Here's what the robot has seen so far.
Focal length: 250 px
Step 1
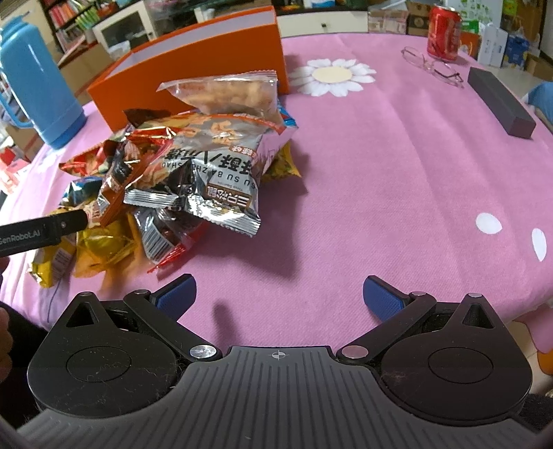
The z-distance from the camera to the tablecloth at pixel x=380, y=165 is 22.4 centimetres.
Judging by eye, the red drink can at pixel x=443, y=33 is 30.9 centimetres from the camera.
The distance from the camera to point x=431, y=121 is 25.3 centimetres.
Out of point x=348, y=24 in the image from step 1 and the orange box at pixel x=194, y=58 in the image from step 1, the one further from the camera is point x=348, y=24 in the image from step 1.
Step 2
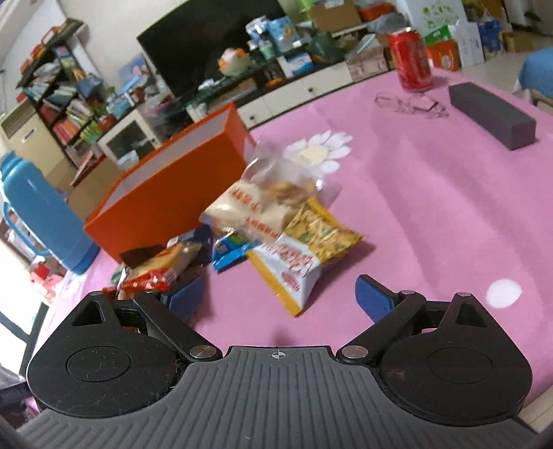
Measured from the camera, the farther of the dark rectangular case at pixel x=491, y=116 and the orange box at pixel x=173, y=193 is the orange box.
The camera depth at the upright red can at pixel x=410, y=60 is 33.5 centimetres.
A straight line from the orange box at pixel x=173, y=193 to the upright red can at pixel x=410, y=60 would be 42.4 centimetres long.
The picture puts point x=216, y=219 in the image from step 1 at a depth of 14.0 centimetres.
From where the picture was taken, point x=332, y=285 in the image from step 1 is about 17.0 centimetres away.
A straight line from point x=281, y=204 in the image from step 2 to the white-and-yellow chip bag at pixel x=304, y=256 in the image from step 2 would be 6.6 centimetres long.
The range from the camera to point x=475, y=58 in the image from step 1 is 115.3 centimetres.
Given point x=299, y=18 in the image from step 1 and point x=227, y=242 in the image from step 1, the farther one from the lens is point x=299, y=18 in the image from step 1.
